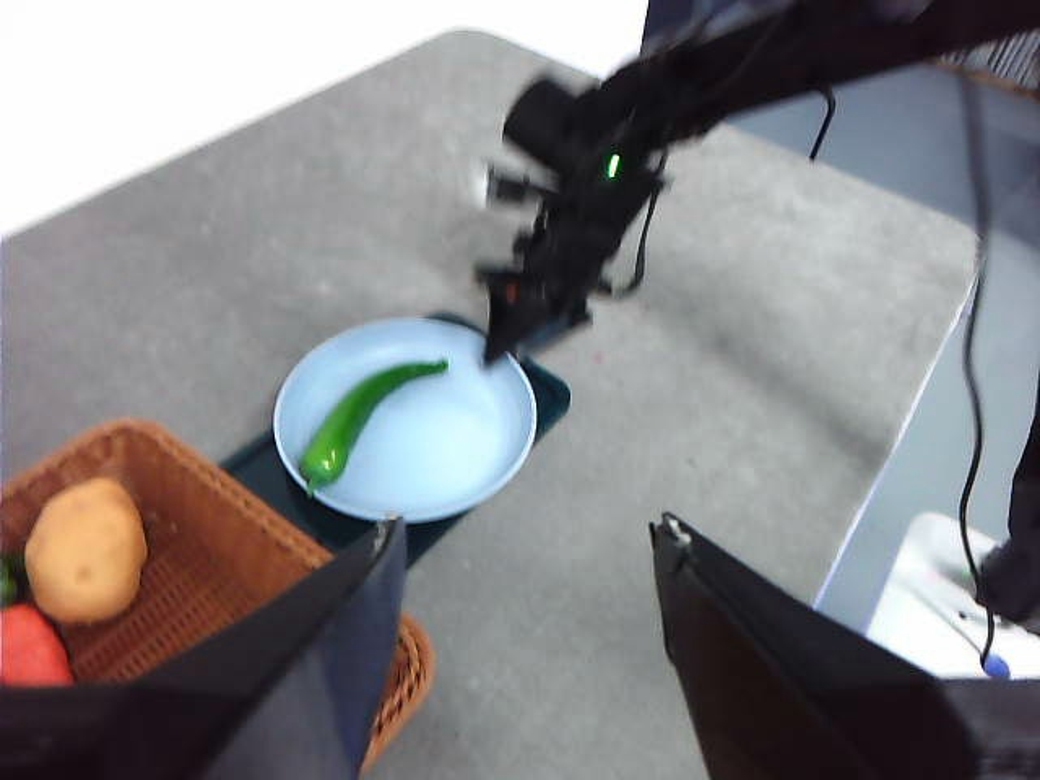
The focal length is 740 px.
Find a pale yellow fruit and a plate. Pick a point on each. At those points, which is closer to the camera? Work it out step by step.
Pale yellow fruit: pixel (85, 548), depth ≈ 44.2 cm
Plate: pixel (446, 439), depth ≈ 60.4 cm
Comparison: 44.2 < 60.4
Answer: pale yellow fruit
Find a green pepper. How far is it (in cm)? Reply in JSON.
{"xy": [322, 462], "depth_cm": 54.7}
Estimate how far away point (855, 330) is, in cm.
74.2
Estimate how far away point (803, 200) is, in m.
0.893
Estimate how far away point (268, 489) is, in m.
0.559
